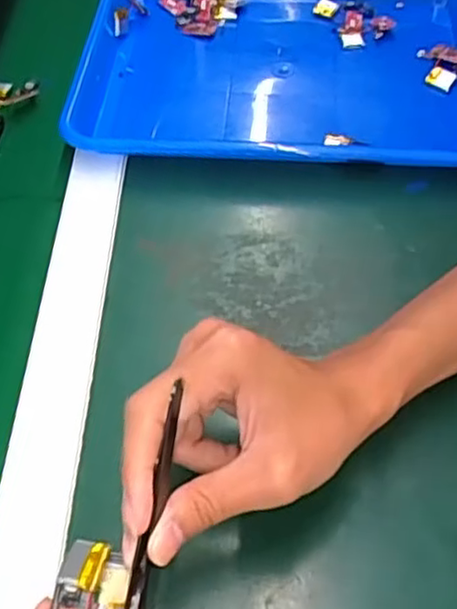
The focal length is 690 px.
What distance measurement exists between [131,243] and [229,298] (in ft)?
0.28

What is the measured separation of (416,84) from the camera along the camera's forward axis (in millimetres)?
564

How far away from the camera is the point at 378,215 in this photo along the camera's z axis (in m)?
0.49

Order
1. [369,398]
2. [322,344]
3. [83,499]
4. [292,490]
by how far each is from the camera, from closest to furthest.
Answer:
1. [292,490]
2. [369,398]
3. [83,499]
4. [322,344]

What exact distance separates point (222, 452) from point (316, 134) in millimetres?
282

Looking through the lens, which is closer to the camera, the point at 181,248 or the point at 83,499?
the point at 83,499

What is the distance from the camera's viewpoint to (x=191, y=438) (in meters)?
0.33

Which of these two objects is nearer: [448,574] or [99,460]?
[448,574]

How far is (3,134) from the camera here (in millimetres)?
559

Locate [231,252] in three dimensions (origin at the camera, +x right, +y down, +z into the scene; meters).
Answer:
(0.002, -0.036, 0.471)

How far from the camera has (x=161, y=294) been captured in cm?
45.6

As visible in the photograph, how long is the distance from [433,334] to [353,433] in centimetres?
7.0

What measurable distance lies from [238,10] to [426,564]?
48.1 centimetres

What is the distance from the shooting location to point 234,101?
21.97 inches

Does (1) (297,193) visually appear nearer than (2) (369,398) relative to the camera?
No

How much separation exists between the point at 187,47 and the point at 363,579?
44.5 cm

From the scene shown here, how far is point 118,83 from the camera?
569mm

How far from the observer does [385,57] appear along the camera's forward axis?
0.59m

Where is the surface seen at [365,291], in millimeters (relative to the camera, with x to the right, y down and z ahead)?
(89, -9, 449)

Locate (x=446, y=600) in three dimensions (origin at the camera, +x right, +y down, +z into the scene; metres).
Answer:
(0.105, 0.143, 0.344)

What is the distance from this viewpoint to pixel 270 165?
20.39 inches

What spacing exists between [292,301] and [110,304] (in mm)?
119

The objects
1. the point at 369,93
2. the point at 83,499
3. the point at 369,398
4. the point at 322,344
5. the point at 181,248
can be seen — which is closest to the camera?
the point at 369,398
